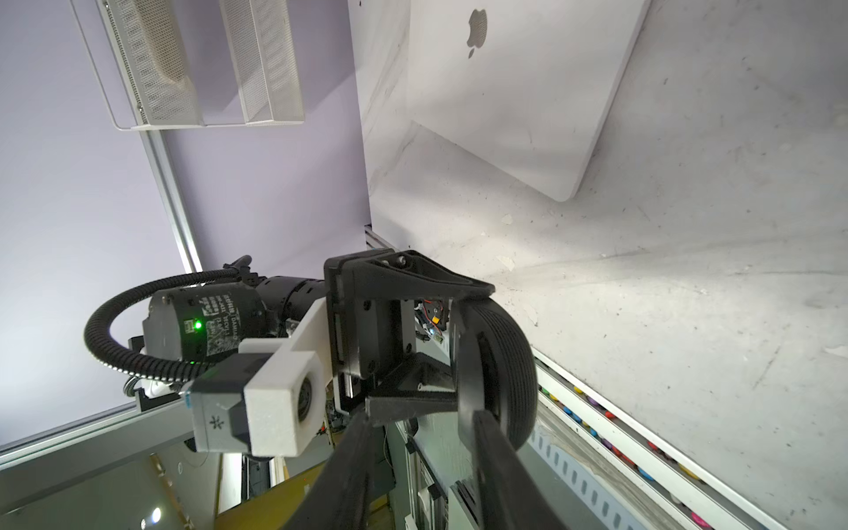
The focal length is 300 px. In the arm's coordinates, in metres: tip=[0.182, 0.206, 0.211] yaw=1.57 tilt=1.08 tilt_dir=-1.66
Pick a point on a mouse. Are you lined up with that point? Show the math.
Mouse: pixel (497, 363)
Spot straight below the gripper: (711, 286)
Offset right in the picture ≈ -0.014 m
Offset up in the picture ≈ -0.005 m
Picture right, in the arm's axes = (cos(yaw), sin(yaw)) = (cos(1.57), sin(1.57)) = (0.001, 1.000)
Picture up, in the arm's axes = (-sin(yaw), cos(yaw)) = (-1.000, 0.001)
Move = offset right × picture right + offset up × picture up = -0.014 × (0.001, 1.000) + (-0.005) × (-1.000, 0.001) = (0.005, -0.014) m
New position = tip + move = (0.182, 0.206) + (0.005, -0.014) = (0.187, 0.192) m
Length of the move = √(0.005² + (-0.014)²) = 0.015 m
Lined up (within 0.02 m)? 0.015 < 0.02, so yes
